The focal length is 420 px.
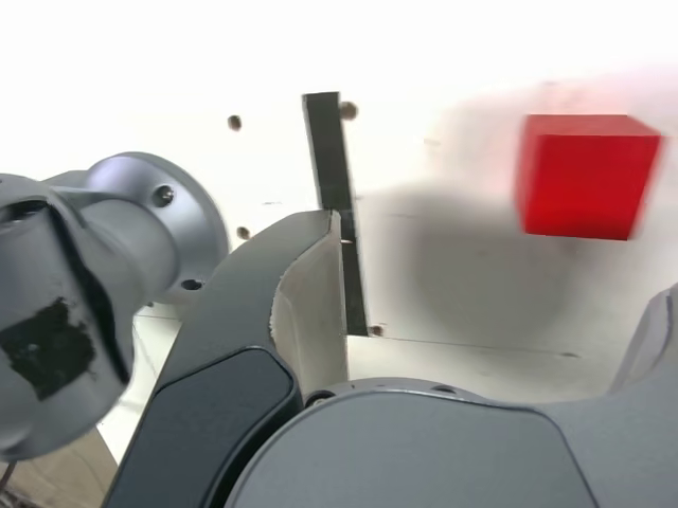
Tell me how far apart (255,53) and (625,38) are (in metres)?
0.16

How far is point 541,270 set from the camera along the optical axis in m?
0.22

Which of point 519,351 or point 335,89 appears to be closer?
point 335,89

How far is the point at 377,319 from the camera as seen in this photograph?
26.2 centimetres

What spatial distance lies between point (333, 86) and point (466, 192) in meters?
0.09

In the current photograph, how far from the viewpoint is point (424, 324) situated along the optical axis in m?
0.25

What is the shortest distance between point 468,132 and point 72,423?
0.23m

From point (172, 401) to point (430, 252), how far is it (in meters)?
0.18

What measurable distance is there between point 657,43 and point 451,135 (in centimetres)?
8.4

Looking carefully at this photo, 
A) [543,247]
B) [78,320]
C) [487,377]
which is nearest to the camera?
[78,320]

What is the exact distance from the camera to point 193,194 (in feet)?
0.80

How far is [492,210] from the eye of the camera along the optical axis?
0.21 m

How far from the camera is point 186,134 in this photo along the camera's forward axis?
0.776 feet

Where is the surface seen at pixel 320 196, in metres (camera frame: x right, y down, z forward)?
(-0.009, -0.033, 0.232)

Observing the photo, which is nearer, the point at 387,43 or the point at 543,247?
the point at 387,43

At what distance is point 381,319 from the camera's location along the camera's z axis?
261 millimetres

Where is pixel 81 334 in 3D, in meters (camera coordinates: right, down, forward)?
(-0.116, 0.037, 0.187)

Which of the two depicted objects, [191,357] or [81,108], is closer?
[191,357]

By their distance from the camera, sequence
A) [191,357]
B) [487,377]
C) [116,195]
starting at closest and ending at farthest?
[191,357], [116,195], [487,377]

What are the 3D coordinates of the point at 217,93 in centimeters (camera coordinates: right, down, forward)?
(-6.3, -8.6, 22.0)

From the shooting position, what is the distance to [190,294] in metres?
0.28

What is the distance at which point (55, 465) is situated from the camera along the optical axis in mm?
2466

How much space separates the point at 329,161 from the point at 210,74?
0.254ft
